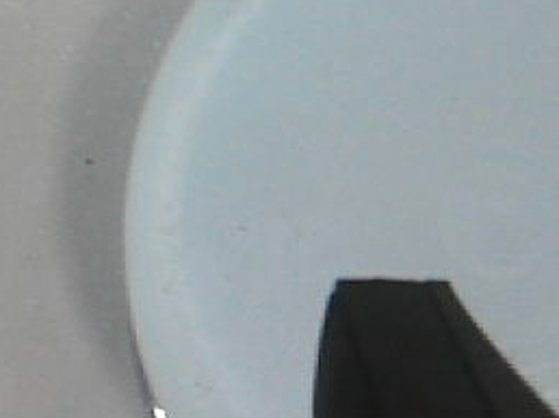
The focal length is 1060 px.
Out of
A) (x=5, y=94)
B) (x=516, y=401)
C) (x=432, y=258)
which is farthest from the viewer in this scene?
(x=432, y=258)

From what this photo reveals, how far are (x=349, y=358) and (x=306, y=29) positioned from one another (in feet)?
0.549

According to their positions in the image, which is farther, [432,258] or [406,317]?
[432,258]

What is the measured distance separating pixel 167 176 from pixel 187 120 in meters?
0.015

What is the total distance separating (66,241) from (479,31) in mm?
116

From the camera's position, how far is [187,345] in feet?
0.857

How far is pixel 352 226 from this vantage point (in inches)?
10.57

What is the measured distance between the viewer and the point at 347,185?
10.55 inches

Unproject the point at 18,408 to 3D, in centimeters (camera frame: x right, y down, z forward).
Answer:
(-6.2, 4.8, 25.3)

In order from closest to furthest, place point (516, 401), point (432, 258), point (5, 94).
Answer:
1. point (516, 401)
2. point (5, 94)
3. point (432, 258)

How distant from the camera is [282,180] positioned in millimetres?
265

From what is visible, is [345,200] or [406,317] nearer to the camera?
[406,317]

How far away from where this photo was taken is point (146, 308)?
259 mm

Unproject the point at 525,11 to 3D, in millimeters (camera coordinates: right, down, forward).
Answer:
(61, -50, 276)

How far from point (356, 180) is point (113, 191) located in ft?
0.197

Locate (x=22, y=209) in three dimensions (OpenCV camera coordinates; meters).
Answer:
(-0.062, 0.000, 0.252)

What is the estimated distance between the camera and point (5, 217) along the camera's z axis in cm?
25.1

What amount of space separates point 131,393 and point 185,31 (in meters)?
0.089

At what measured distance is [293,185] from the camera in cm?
26.5

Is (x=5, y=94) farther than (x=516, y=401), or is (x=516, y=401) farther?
(x=5, y=94)

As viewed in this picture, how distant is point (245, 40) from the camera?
0.859ft

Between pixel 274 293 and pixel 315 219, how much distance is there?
0.021 metres

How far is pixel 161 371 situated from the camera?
0.260 m
